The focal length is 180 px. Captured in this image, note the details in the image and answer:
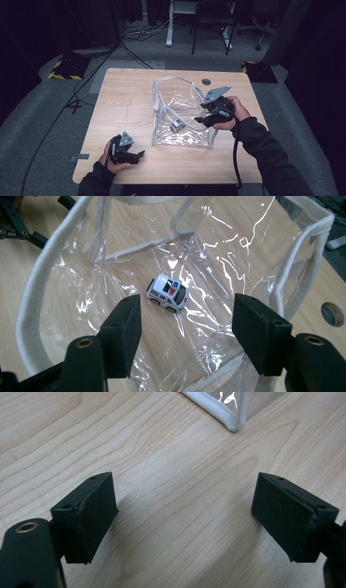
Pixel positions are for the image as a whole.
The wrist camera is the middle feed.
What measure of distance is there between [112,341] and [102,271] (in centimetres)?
24.2

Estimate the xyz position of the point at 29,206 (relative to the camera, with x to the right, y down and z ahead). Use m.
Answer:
(-0.245, -0.151, 0.303)

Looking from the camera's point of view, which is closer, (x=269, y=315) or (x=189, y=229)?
(x=269, y=315)

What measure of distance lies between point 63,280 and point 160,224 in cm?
19.7

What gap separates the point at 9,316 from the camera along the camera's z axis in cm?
24.2

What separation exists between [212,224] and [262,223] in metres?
0.12

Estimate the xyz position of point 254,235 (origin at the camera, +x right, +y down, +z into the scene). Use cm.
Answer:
(17.5, -12.5, 37.2)

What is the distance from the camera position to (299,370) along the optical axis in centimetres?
6.4

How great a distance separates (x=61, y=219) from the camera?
1.009 feet

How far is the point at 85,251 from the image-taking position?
29.4cm

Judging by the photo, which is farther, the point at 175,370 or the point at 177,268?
the point at 177,268

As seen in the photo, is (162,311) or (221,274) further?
(221,274)

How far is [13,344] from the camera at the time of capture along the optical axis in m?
0.23

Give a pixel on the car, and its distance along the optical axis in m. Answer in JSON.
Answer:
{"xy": [167, 294], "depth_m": 0.250}

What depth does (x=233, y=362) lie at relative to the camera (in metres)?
0.27

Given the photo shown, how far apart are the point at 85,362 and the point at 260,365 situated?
0.229 feet

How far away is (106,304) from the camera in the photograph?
27.1 centimetres

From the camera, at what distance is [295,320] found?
1.044 ft
